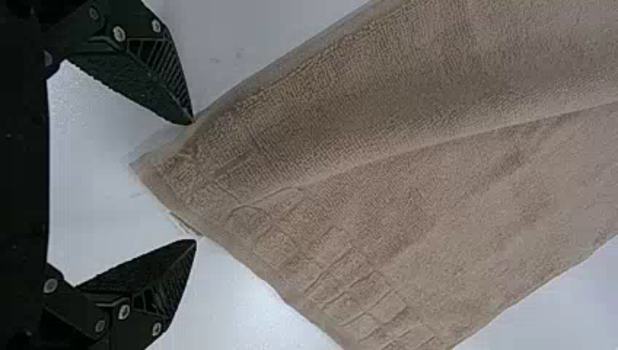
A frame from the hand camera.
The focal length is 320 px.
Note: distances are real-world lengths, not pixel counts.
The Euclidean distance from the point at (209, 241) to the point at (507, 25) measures twenty-four centimetres.
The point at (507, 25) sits twenty centimetres from the camera.
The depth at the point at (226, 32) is seventeen centimetres.
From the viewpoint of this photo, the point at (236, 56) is eighteen centimetres away.
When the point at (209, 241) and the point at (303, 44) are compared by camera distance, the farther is the point at (209, 241).
